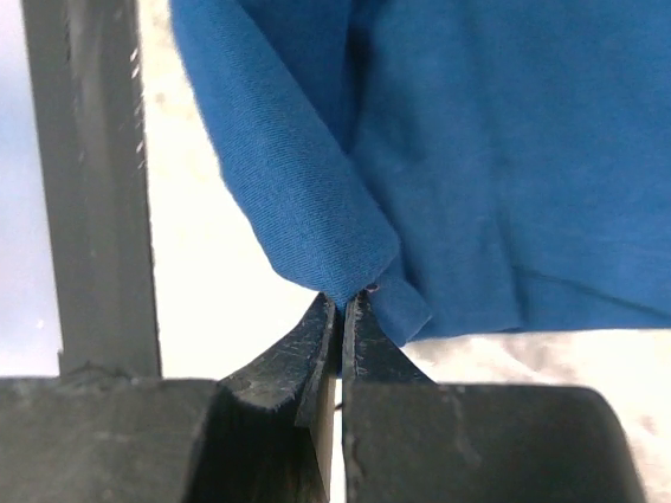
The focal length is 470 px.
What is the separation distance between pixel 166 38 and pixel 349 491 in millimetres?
349

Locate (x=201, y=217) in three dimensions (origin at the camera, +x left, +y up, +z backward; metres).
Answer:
(0.093, 0.024, -0.329)

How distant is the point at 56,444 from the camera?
33 mm

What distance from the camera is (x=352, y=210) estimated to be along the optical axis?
0.460ft

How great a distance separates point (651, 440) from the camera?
21.8 centimetres

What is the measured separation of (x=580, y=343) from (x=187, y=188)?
0.868 feet

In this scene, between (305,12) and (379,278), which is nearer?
(379,278)

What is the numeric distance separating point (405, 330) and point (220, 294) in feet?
0.65

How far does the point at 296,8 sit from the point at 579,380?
21.8 cm

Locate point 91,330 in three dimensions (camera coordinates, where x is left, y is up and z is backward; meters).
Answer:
(0.208, -0.067, -0.407)

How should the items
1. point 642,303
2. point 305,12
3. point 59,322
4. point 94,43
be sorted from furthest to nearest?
point 59,322, point 94,43, point 642,303, point 305,12

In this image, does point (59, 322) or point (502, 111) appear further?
point (59, 322)

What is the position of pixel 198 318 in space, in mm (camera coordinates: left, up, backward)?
(100, -49, -348)

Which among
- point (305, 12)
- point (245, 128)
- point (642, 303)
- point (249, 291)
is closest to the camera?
point (245, 128)

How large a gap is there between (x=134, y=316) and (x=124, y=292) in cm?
2.0

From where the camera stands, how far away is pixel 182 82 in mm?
317

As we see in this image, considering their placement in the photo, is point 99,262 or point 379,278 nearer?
point 379,278

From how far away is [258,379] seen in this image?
7.9 centimetres

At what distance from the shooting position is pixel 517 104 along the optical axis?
0.22 m

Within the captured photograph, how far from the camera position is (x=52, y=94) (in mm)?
377

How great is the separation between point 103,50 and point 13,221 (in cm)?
19.7

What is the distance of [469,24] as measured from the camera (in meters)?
0.22

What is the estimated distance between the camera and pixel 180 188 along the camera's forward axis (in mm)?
334
